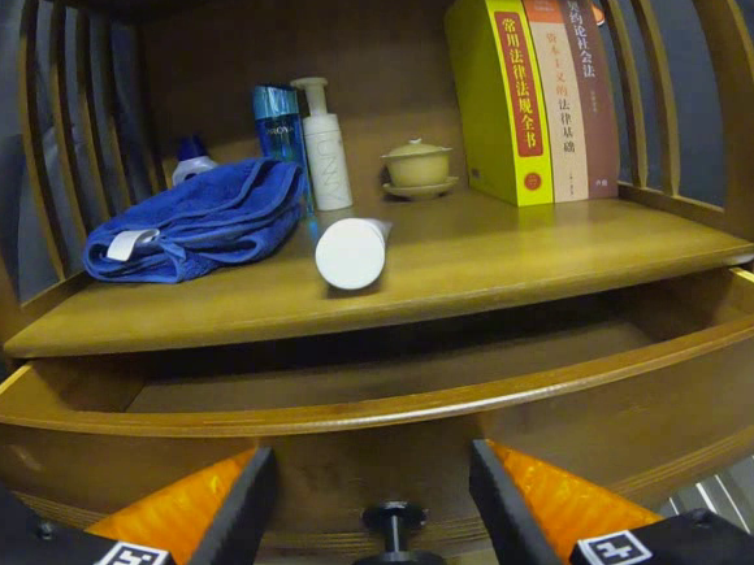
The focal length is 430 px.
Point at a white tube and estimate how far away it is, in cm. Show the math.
Location: (352, 251)
Opposite edges: (315, 255), (385, 255)
Size in pixels = 385 - 315 = 70 px
Real size ≈ 3.9 cm
Distance = focal length * real size / size in pixels = 430 * 3.9 / 70 = 24.0 cm
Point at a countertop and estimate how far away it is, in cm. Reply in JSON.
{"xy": [515, 264], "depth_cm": 25.2}
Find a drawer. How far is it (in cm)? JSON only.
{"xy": [411, 412], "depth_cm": 13.7}
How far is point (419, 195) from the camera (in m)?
0.485
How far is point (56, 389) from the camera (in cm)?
25.8
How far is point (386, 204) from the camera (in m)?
0.495
